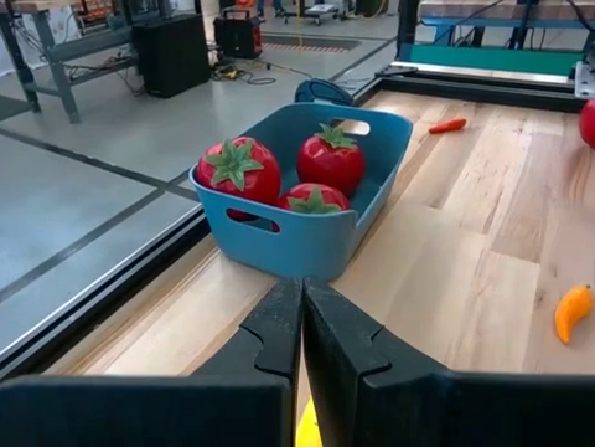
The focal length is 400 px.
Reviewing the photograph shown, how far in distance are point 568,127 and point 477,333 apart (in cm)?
42.2

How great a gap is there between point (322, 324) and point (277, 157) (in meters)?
0.372

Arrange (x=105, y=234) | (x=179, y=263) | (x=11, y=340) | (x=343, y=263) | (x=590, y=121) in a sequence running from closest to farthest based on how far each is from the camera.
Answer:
(x=343, y=263)
(x=179, y=263)
(x=590, y=121)
(x=11, y=340)
(x=105, y=234)

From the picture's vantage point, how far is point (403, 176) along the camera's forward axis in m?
0.473

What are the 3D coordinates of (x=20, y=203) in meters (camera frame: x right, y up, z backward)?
(-1.591, 0.118, -2.175)

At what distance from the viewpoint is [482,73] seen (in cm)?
73.4

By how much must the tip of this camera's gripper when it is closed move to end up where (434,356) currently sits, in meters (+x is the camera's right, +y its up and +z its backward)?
(0.089, -0.069, -0.165)

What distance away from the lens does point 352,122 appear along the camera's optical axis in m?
0.449

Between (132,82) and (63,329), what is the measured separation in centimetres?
434.3

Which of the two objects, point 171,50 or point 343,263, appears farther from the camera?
point 171,50

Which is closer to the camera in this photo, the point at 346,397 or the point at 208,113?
the point at 346,397

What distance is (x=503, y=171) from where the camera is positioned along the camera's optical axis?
47.6 cm

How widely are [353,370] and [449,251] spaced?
32.5 cm

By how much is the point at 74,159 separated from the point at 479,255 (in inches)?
111.93

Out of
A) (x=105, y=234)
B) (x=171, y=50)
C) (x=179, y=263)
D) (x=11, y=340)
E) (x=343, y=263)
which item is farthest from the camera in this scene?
(x=171, y=50)

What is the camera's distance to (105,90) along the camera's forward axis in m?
3.851

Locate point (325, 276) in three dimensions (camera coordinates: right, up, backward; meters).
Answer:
(0.021, -0.041, -0.318)

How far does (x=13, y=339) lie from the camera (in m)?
1.387

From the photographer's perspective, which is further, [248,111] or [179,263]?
[248,111]

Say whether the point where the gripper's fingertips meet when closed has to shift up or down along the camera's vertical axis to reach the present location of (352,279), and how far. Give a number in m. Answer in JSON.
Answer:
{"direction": "down", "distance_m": 0.027}

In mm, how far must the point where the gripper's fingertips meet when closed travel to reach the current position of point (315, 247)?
177

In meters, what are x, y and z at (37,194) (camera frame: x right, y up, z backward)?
(-1.535, 0.173, -2.249)

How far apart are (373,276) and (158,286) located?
180 mm

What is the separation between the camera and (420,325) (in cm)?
29.6

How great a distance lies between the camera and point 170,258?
1.151 ft

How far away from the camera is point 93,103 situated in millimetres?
3538

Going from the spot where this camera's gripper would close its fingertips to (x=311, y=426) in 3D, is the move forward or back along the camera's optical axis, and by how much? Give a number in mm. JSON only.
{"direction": "forward", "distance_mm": 117}
